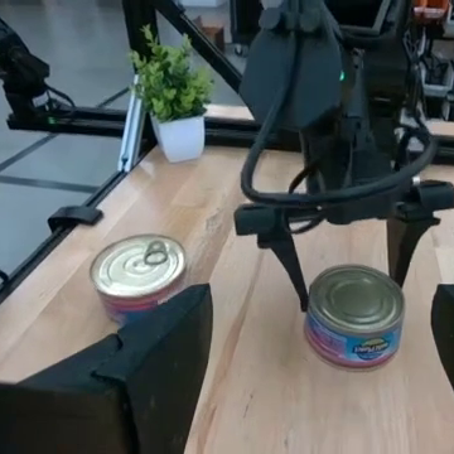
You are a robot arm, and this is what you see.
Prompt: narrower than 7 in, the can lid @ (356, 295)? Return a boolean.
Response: true

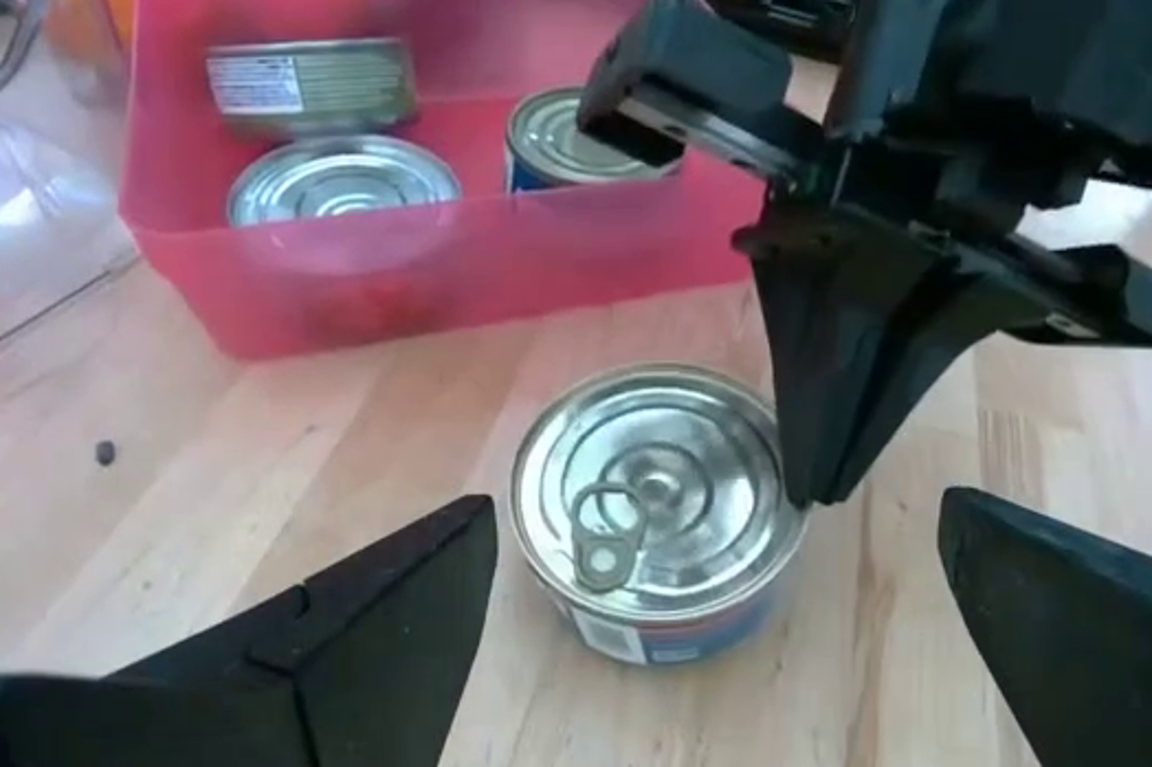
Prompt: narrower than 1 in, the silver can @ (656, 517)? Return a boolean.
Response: false

